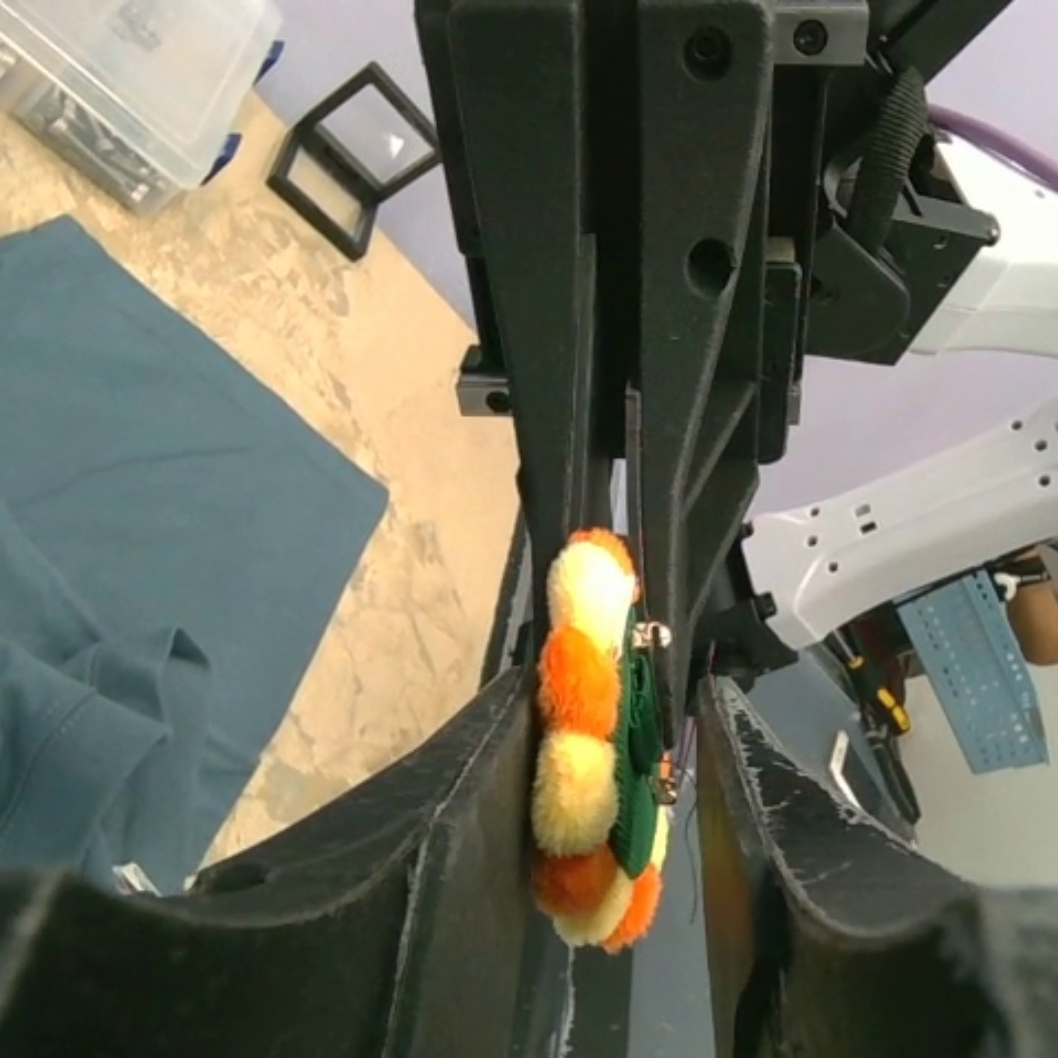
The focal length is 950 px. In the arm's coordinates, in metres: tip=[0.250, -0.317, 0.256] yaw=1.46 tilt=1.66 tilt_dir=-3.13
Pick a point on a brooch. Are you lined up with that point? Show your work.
Brooch: pixel (587, 739)
Going straight down, the gripper lands at: (619, 690)
Offset right in the picture ~ -0.009 m
Offset up in the picture ~ -0.017 m
Picture right, in the arm's axes = (cos(yaw), sin(yaw)) = (cos(1.46), sin(1.46)) = (0.111, 0.994)
Picture up, in the arm's axes = (-sin(yaw), cos(yaw)) = (-0.994, 0.111)
Move = offset right * picture right + offset up * picture up = -0.009 * (0.111, 0.994) + (-0.017) * (-0.994, 0.111) = (0.016, -0.011) m
Goal = tip + move = (0.250, -0.317) + (0.016, -0.011) = (0.266, -0.328) m
Length of the move = sqrt(0.016**2 + (-0.011)**2) = 0.019 m
Lined up (within 0.02 m)? 0.019 < 0.02, so yes
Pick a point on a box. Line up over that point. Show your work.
Box: pixel (98, 91)
Going straight down, the gripper lands at: (619, 690)
Offset right in the picture ~ -0.150 m
Offset up in the picture ~ 0.350 m
Picture right, in the arm's axes = (cos(yaw), sin(yaw)) = (cos(1.46), sin(1.46)) = (0.111, 0.994)
Picture up, in the arm's axes = (-sin(yaw), cos(yaw)) = (-0.994, 0.111)
Move = offset right * picture right + offset up * picture up = -0.150 * (0.111, 0.994) + 0.350 * (-0.994, 0.111) = (-0.365, -0.110) m
Goal = tip + move = (0.250, -0.317) + (-0.365, -0.110) = (-0.115, -0.427) m
Length of the move = sqrt((-0.365)**2 + (-0.110)**2) = 0.381 m
Lined up already (within 0.02 m)? 0.381 >= 0.02, so no
